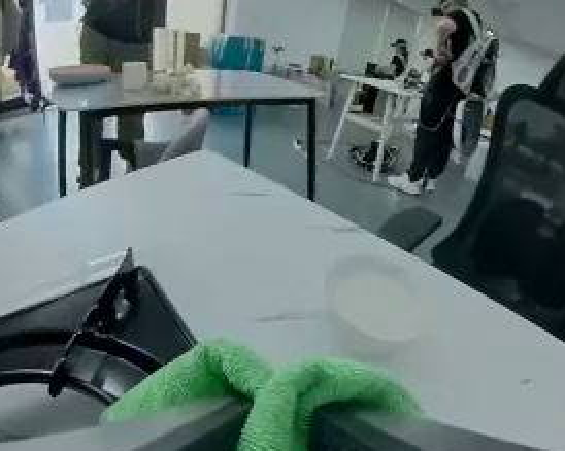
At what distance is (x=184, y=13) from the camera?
349.3cm

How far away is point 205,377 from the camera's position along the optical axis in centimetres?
9.8

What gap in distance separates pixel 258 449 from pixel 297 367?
0.087ft

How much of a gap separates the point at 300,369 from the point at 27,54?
4026 mm

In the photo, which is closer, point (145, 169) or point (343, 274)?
point (343, 274)

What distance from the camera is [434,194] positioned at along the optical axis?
2470mm

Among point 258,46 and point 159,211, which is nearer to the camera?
point 159,211

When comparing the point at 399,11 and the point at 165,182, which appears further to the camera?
the point at 399,11

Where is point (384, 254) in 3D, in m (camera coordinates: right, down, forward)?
(0.129, 0.036, 0.381)

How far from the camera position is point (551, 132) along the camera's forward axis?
0.611 m

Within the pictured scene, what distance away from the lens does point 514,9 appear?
3.286 metres

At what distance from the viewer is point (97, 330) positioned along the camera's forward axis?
0.452 ft

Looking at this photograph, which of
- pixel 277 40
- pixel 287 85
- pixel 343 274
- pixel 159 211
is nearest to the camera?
pixel 343 274

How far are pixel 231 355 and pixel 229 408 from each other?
19mm

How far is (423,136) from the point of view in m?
2.232

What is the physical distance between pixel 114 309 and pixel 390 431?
14.5 centimetres

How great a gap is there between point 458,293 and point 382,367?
161 millimetres

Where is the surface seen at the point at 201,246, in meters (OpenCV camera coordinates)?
(-0.091, 0.023, 0.341)

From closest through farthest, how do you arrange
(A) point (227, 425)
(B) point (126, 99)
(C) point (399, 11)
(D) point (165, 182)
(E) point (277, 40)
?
1. (A) point (227, 425)
2. (D) point (165, 182)
3. (B) point (126, 99)
4. (E) point (277, 40)
5. (C) point (399, 11)

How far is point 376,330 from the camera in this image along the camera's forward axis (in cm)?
23.2

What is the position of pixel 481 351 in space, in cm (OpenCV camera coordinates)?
(20.6, 12.8, 27.4)

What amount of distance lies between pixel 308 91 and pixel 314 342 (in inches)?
55.27

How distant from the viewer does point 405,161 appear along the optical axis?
2935mm
